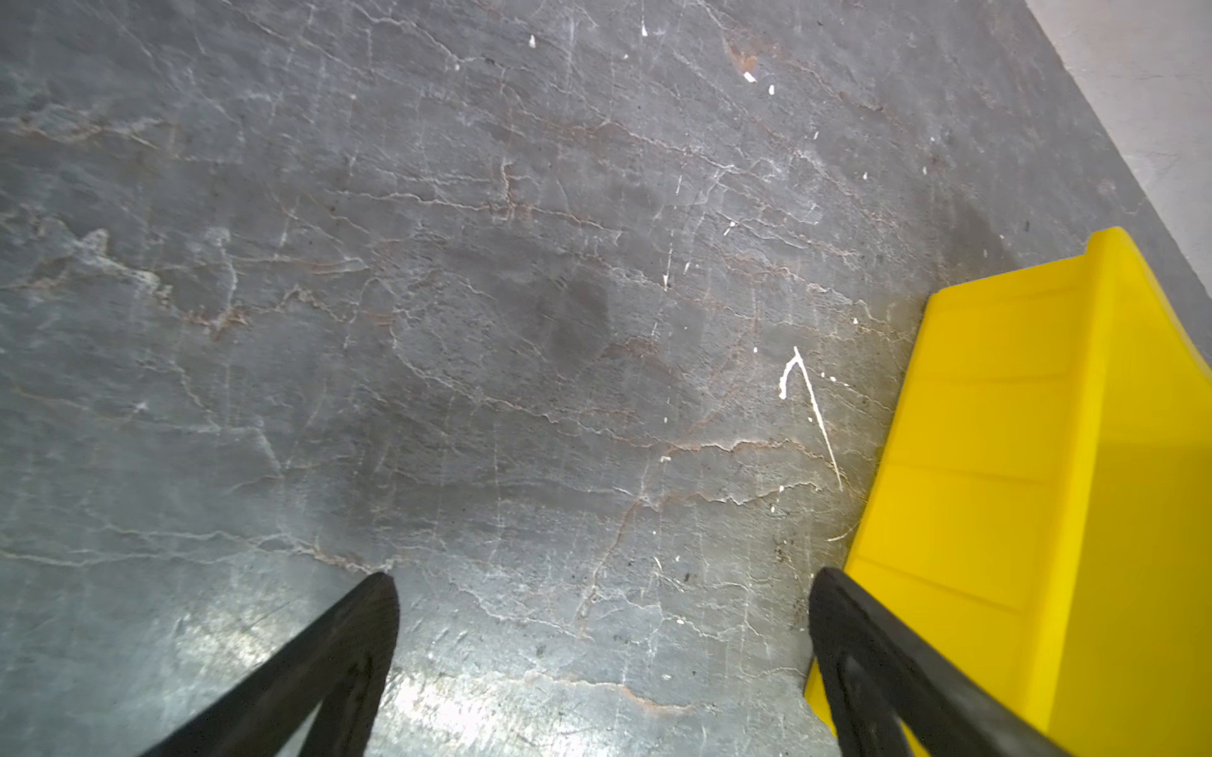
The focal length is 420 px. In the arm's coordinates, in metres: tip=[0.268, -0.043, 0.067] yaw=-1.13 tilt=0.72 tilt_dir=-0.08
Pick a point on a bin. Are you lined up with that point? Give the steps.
Bin: at (1033, 540)
Where the gripper would land if it went straight down: (532, 548)
Gap right in the picture ≈ 0.159 m
Gap up in the picture ≈ 0.001 m
Picture right, in the arm's axes = (cos(yaw), sin(yaw)) = (cos(-1.13), sin(-1.13)) = (0.427, -0.904)
Picture up, in the arm's axes = (-sin(yaw), cos(yaw)) = (0.904, 0.427)
Move = gap right × picture right + gap up × picture up = 0.159 × (0.427, -0.904) + 0.001 × (0.904, 0.427) = (0.069, -0.143) m
Goal = tip + move = (0.268, -0.043) + (0.069, -0.143) = (0.337, -0.186) m
Length of the move = √(0.069² + (-0.143)²) = 0.159 m
Lined up (within 0.02 m)? 0.159 ≥ 0.02, so no
